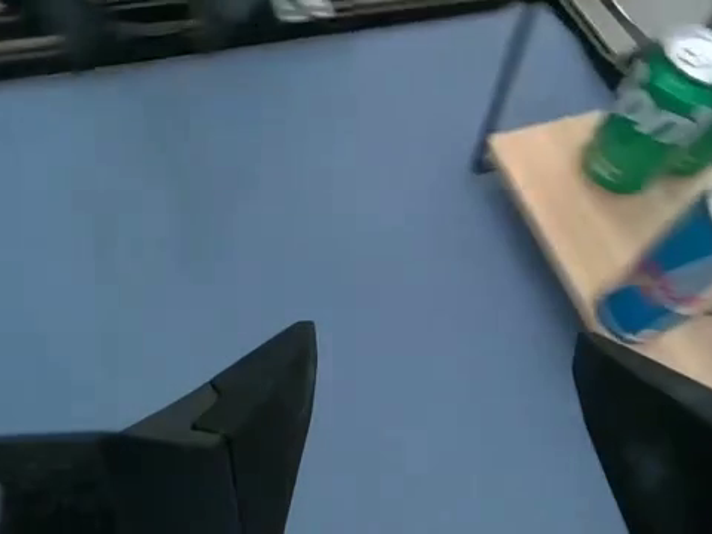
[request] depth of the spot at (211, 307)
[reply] 14.8 inches
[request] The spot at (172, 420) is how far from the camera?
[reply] 2.6 inches
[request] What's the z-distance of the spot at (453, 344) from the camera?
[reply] 14.4 inches
